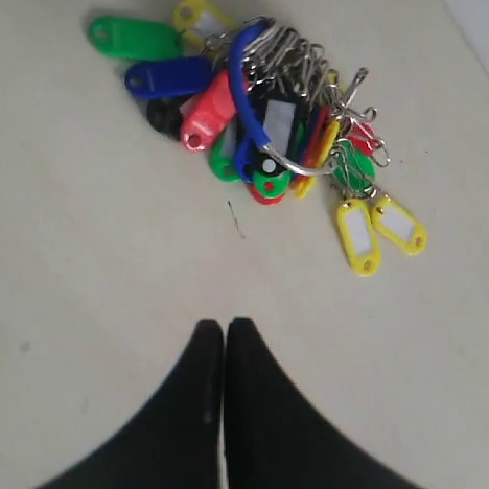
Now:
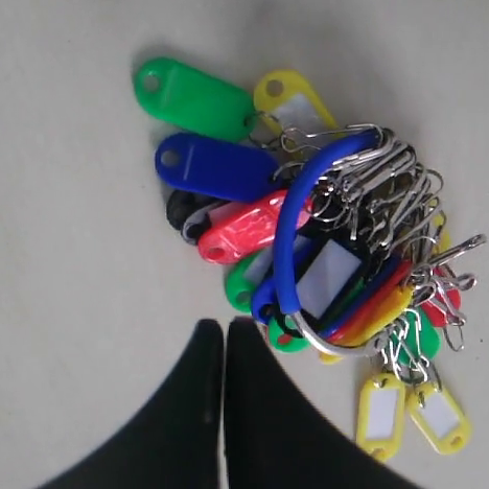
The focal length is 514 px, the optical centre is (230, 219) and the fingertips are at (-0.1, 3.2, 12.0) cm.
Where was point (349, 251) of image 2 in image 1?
[285, 101]
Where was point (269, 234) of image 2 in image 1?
[227, 110]
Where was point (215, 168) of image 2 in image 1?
[171, 76]
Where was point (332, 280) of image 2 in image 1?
[282, 126]
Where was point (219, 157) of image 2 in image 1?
[170, 68]
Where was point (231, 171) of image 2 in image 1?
[182, 75]
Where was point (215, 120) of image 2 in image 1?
[155, 48]
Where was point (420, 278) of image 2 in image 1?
[338, 112]
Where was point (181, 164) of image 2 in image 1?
[145, 82]
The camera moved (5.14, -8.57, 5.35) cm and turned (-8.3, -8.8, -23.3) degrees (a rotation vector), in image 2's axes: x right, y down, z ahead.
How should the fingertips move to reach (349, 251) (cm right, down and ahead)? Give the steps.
In image 1: (285, 101)
Lens distortion: small
With the camera's turn undone = (285, 101) rotated by (8.3, 8.8, 23.3) degrees = (431, 67)
Shift in y = 67 − 251 = -184 px
Pixels from centre = 67 − 219 = -152 px
Depth = (focal length × move down − pixels from centre × move ahead) ÷ shift = (514 × (-8.57) − (-152) × 5.35) ÷ (-184) = (-4404.98 − (-813.2)) ÷ (-184) = -3591.78 ÷ (-184) = 19.5 cm
Right of the camera = (x − centre x) × depth ÷ focal length = (349 − 230) × 19.5 ÷ 514 = 4.5 cm
Down from the camera = (y − centre y) × depth ÷ focal length = (251 − 219) × 19.5 ÷ 514 = 1.2 cm
Offset = (right, down, depth) − fingertips = (4.5, 1.2, 19.5) − (-0.1, 3.2, 12.0) = (4.6, -2.0, 7.5) cm
Would the fingertips close on that exact spot? no
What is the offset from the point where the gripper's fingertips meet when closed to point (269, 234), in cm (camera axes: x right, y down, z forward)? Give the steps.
In image 1: (227, 110)
Lens distortion: small
With the camera's turn undone = (227, 110) rotated by (8.3, 8.8, 23.3) degrees = (368, 53)
Shift in y = 53 − 234 = -181 px
Pixels from centre = 53 − 219 = -166 px
Depth = (focal length × move down − pixels from centre × move ahead) ÷ shift = (514 × (-8.57) − (-166) × 5.35) ÷ (-181) = (-4404.98 − (-888.1)) ÷ (-181) = -3516.88 ÷ (-181) = 19.4 cm
Right of the camera = (x − centre x) × depth ÷ focal length = (269 − 230) × 19.4 ÷ 514 = 1.5 cm
Down from the camera = (y − centre y) × depth ÷ focal length = (234 − 219) × 19.4 ÷ 514 = 0.6 cm
Offset = (right, down, depth) − fingertips = (1.5, 0.6, 19.4) − (-0.1, 3.2, 12.0) = (1.6, -2.6, 7.4) cm
Would the fingertips close on that exact spot? no
